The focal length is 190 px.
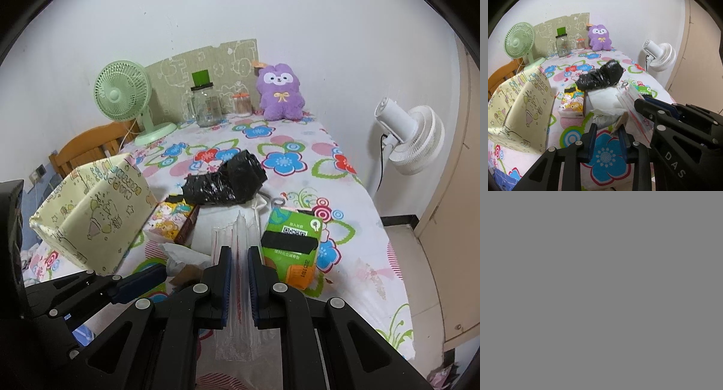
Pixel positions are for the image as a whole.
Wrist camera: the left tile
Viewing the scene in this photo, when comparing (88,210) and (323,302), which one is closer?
(323,302)

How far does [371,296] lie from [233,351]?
0.440 ft

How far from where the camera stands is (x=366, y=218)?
19.6cm

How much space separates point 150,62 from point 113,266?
74.3 centimetres

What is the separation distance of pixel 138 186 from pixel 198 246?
130mm

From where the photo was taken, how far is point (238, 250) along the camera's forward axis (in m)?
0.131

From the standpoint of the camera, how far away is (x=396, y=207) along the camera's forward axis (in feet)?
2.772

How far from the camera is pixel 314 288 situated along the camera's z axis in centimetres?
15.1

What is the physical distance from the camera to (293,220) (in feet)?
0.567

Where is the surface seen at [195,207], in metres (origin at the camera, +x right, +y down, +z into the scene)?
(-0.055, 0.003, 0.236)

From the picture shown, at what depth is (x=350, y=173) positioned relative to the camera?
0.269m

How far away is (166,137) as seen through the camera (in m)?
0.567

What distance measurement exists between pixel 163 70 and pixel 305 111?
56.0 centimetres

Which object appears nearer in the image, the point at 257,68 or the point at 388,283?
the point at 388,283

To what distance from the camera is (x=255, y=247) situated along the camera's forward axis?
11.9cm

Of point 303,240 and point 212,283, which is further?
point 303,240

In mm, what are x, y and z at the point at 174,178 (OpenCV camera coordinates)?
(-124, -53, 341)
